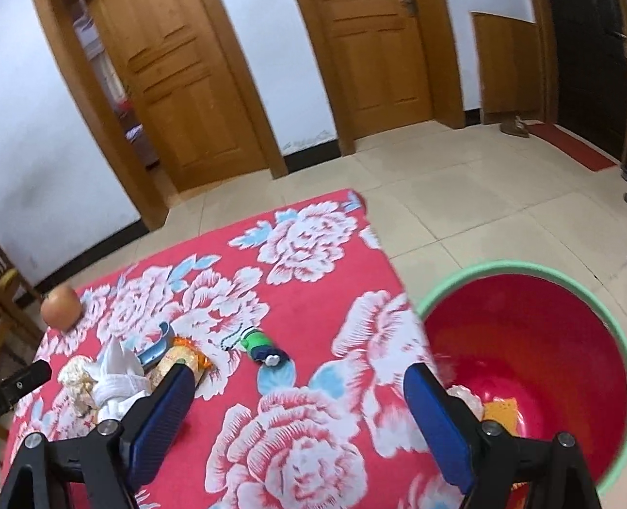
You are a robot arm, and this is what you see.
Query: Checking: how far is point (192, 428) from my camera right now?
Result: 0.188 meters
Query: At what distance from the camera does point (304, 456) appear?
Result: 0.159 meters
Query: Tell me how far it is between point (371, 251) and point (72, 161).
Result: 1.930 meters
